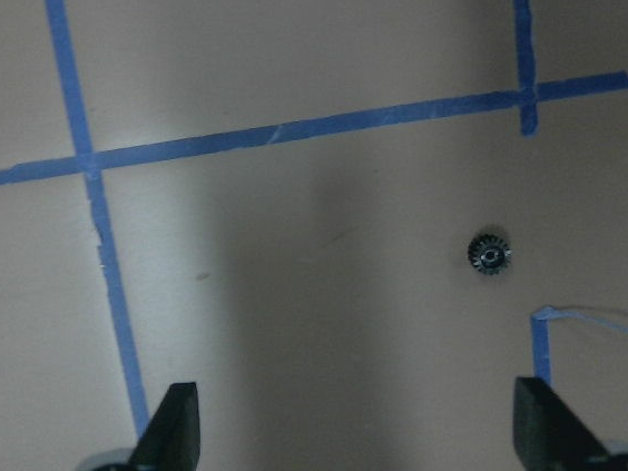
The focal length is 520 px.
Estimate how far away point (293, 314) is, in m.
0.300
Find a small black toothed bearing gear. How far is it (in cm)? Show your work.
Pixel: (489, 251)
Edges: (468, 254), (510, 254)
Apparent size = 510 - 468 = 42 px
Real size ~ 2.4 cm
Distance = focal length * real size / apparent size = 520 * 2.4 / 42 = 29.7 cm
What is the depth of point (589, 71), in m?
0.279
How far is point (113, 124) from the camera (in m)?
0.280
